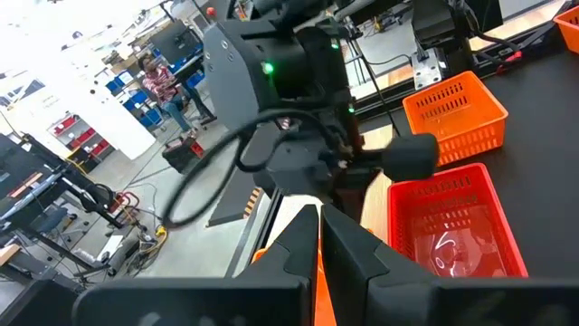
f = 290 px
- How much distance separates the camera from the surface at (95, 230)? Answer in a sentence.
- The distance between the lens and the surface at (95, 230) is 3.572 m.
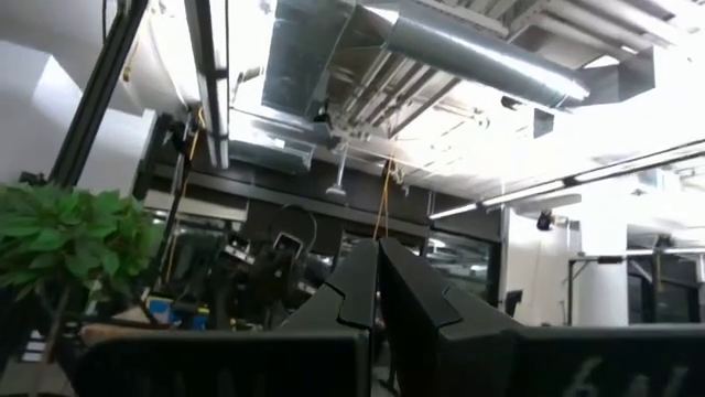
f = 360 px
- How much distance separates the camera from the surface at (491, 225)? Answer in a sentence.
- The distance between the lens and the surface at (491, 225) is 5.279 m.
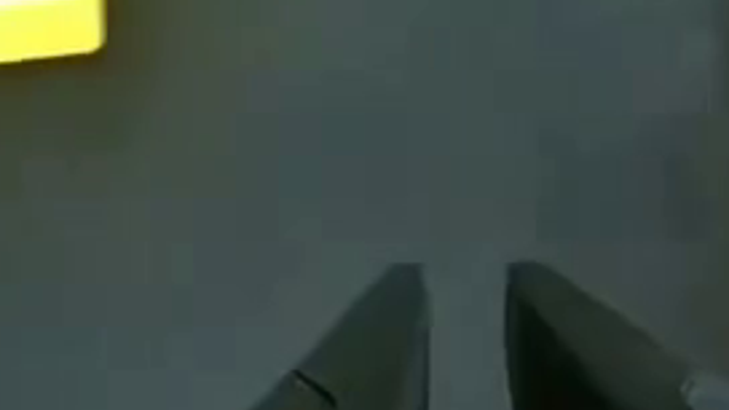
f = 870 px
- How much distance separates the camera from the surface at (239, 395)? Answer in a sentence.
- The distance between the lens and the surface at (239, 395) is 0.264 m.
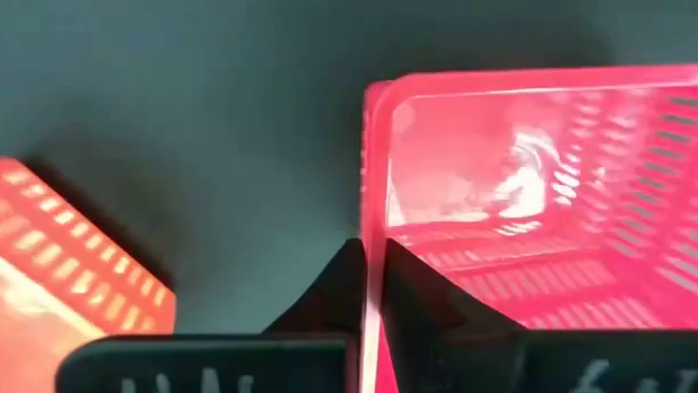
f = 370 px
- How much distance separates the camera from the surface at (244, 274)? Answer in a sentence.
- The distance between the lens and the surface at (244, 274) is 0.173 m.
